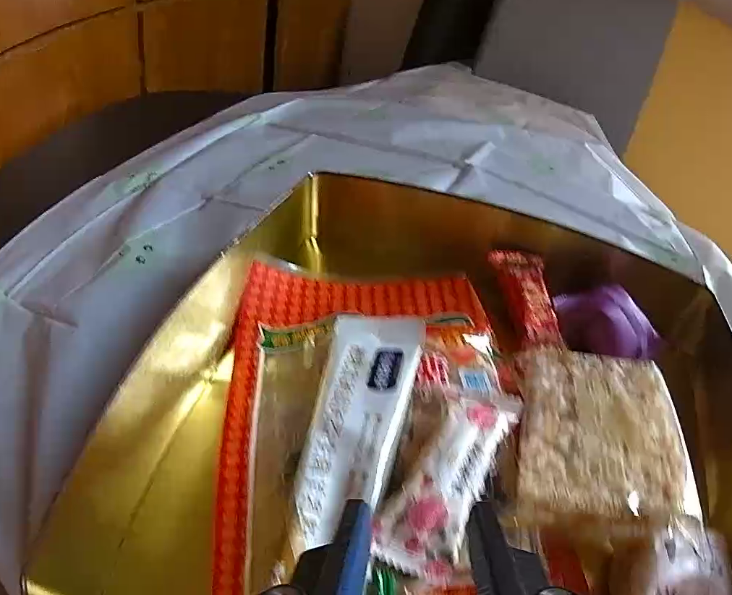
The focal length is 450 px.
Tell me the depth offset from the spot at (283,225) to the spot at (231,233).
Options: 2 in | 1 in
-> 2 in
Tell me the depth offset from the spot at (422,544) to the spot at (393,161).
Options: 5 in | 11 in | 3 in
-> 11 in
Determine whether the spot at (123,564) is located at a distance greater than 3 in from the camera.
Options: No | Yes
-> Yes
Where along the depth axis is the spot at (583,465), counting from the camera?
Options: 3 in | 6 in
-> 6 in
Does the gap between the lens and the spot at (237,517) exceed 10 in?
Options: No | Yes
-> No
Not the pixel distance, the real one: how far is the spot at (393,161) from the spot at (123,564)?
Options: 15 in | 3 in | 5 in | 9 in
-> 15 in
